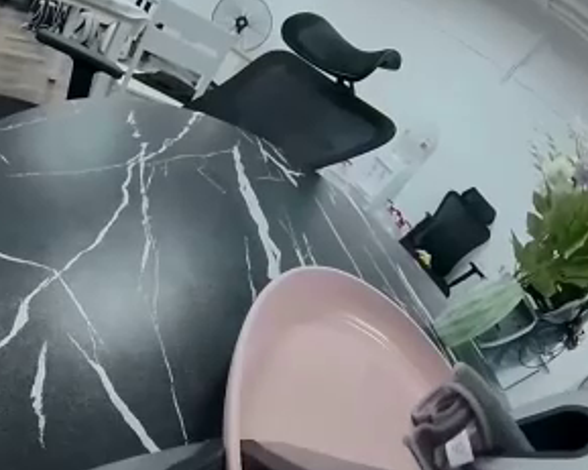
* **pixel (454, 253) distance from viewpoint:** 93.3 inches
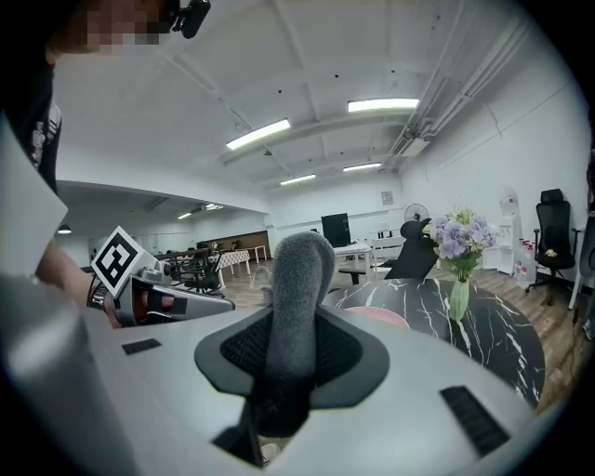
* **pixel (178, 211) distance from viewpoint:** 188.9 inches
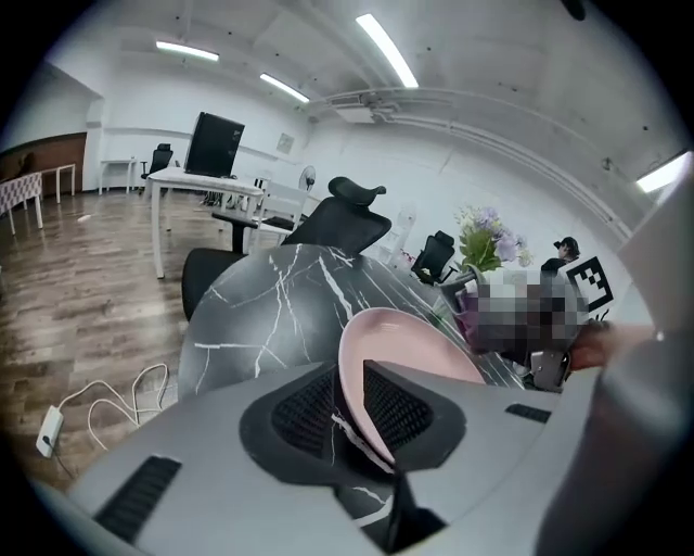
* **pixel (415, 148) distance from viewpoint:** 98.3 inches
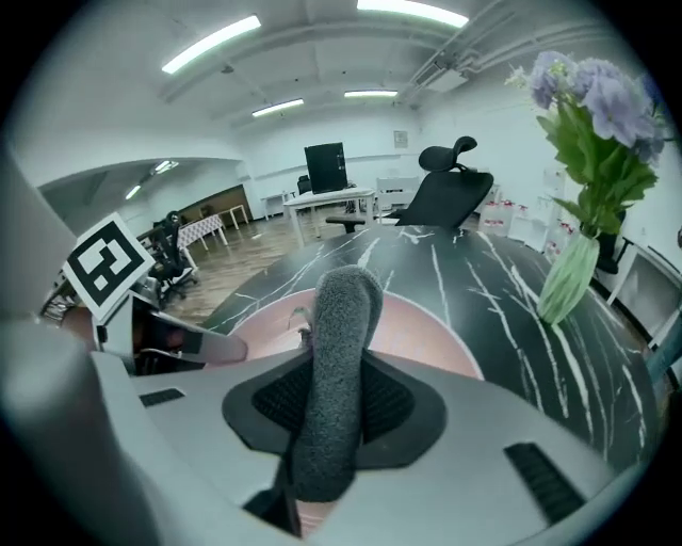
* **pixel (277, 225) distance from viewpoint:** 161.8 inches
